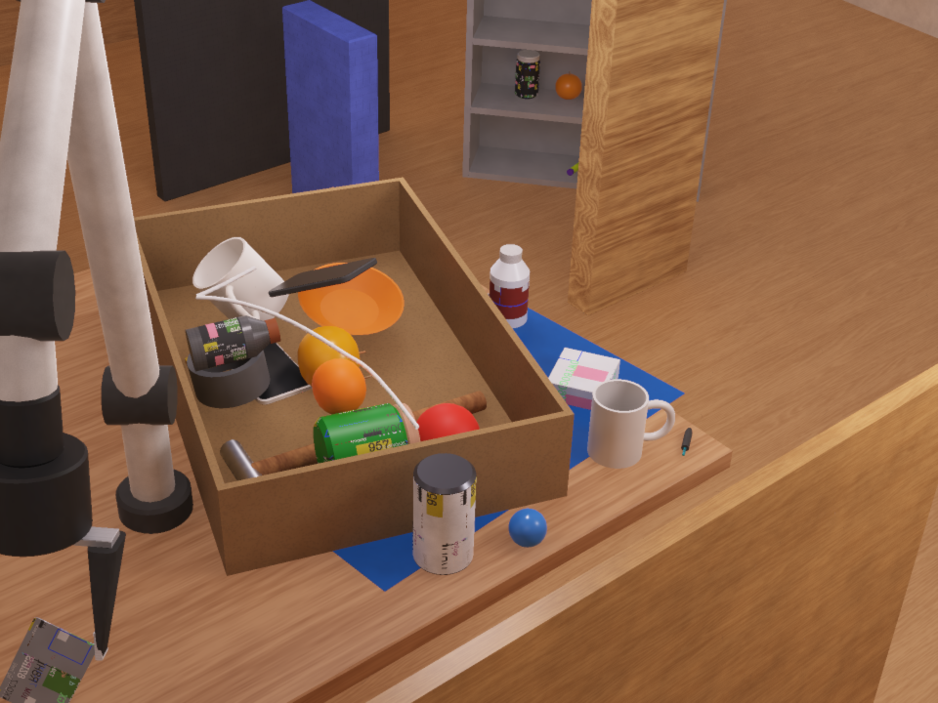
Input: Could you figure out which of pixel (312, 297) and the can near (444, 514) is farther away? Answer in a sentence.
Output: It would be pixel (312, 297).
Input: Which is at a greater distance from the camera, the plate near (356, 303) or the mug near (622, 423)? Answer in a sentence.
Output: That's the plate.
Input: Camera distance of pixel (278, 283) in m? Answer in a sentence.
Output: It's 1.79 m away.
